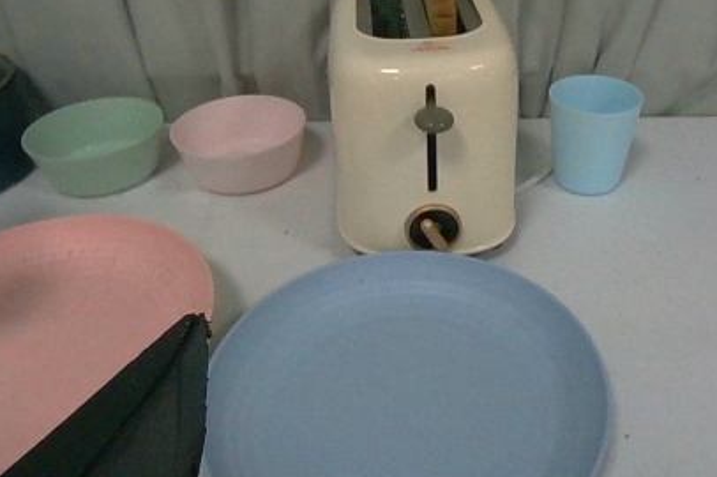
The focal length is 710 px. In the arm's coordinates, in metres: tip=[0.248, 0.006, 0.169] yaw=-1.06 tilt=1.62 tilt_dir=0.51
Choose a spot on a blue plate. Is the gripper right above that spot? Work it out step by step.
Blue plate: at (407, 407)
Going straight down, the gripper lands: below the picture
Error right in the picture: about -0.016 m
Error up in the picture: about 0.214 m
Picture right, in the arm's axes = (cos(yaw), sin(yaw)) = (cos(-1.06), sin(-1.06)) = (0.489, -0.872)
Picture up, in the arm's axes = (-sin(yaw), cos(yaw)) = (0.872, 0.489)
Move = error right * picture right + error up * picture up = -0.016 * (0.489, -0.872) + 0.214 * (0.872, 0.489) = (0.179, 0.119) m
Goal = tip + move = (0.248, 0.006) + (0.179, 0.119) = (0.427, 0.125) m
Length of the move = sqrt(0.179^2 + 0.119^2) = 0.215 m
Lined up (within 0.02 m)? 0.215 >= 0.02, so no
